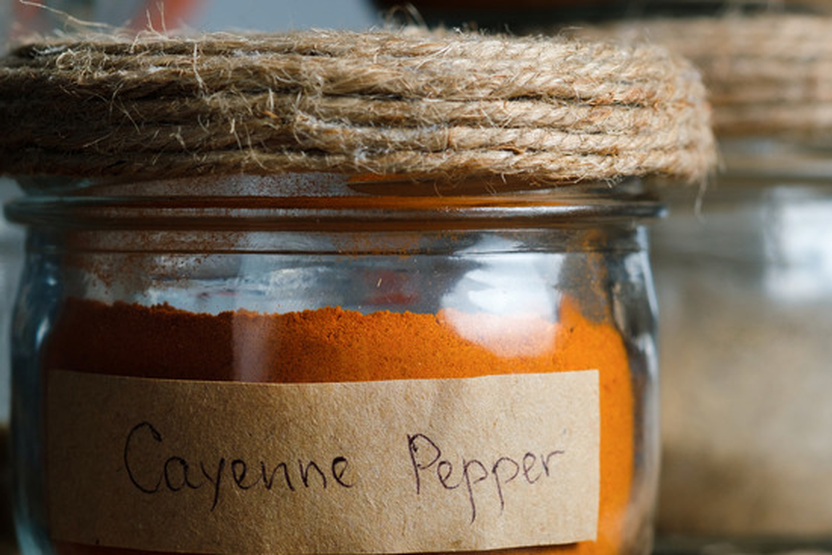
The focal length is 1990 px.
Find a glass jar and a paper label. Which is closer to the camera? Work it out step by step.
Glass jar: pixel (814, 347), depth ≈ 33.8 cm
Paper label: pixel (322, 461), depth ≈ 24.9 cm
Comparison: 24.9 < 33.8
Closer to the camera: paper label
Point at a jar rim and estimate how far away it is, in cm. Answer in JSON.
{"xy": [324, 204], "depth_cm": 25.2}
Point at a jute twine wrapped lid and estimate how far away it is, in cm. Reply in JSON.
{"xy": [338, 109], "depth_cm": 24.1}
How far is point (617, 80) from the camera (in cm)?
25.5
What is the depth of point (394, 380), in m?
0.248
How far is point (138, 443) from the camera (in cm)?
25.3
